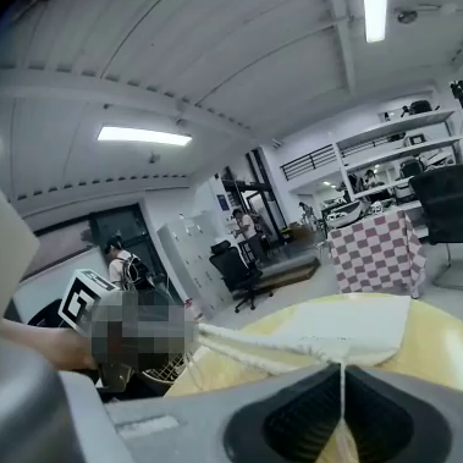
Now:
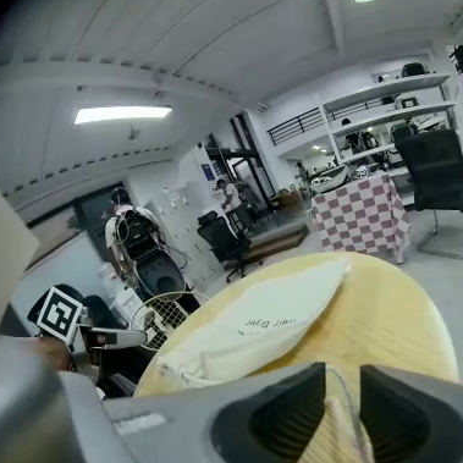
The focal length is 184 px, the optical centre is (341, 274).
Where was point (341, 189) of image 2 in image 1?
[357, 225]
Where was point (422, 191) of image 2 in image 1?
[435, 224]
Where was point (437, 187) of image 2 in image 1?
[451, 220]
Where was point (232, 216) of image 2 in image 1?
[244, 247]
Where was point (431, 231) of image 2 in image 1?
[444, 264]
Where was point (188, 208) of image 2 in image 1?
[202, 236]
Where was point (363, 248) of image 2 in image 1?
[378, 283]
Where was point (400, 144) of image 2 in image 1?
[413, 179]
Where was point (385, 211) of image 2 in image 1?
[401, 246]
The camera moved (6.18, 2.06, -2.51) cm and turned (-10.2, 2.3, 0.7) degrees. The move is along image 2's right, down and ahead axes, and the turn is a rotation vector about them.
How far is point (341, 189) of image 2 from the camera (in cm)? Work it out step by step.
In image 1: (357, 225)
Lens distortion: small
Corrected for the turn = (357, 225) rotated by (10.2, -2.3, -0.7) degrees = (350, 188)
Disparity in x = 350 − 341 = 9 px, too small to triangulate
Estimated depth ≈ 130.5 cm
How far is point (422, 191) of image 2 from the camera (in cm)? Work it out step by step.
In image 1: (435, 224)
Lens distortion: too large to triangulate
Estimated depth ≈ 136.3 cm
